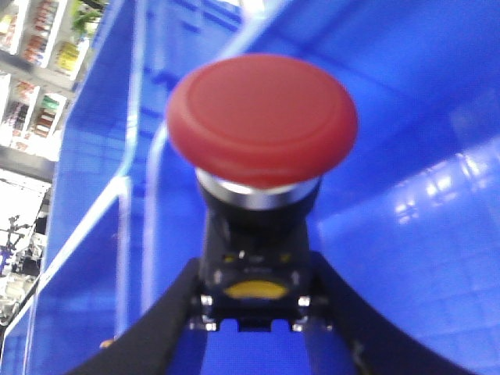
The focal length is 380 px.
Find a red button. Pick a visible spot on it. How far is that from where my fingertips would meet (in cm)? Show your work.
Where the fingertips would meet: at (257, 284), depth ≈ 11.7 cm
Red button: at (264, 121), depth ≈ 7.1 cm
Ahead = object depth − fingertip depth = 7.1 − 11.7 = -4.6 cm
Right of the fingertips ≈ 0.0 cm
Down from the fingertips ≈ -4.2 cm
Distance = √(ahead² + right² + down²) = √((-4.6)² + 0.0² + (-4.2)²) = 6.2 cm
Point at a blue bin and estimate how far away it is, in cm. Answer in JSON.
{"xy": [405, 216], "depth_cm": 29.2}
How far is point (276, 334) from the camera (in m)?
0.07
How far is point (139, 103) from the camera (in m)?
0.38
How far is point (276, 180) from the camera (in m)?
0.07
